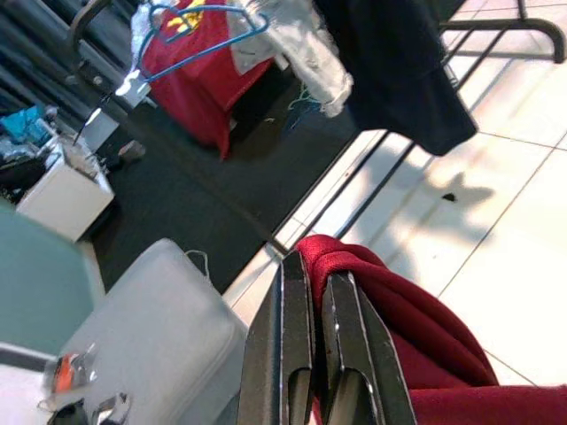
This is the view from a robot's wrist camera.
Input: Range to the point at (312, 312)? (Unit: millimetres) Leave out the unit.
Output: 78
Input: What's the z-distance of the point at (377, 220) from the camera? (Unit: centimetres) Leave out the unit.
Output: 108.5
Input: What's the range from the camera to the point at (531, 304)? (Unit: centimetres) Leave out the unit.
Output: 76.2
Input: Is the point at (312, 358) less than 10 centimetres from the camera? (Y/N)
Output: Y
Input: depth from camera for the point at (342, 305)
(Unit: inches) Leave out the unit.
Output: 3.0
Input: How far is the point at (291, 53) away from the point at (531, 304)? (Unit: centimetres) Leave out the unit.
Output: 71.2
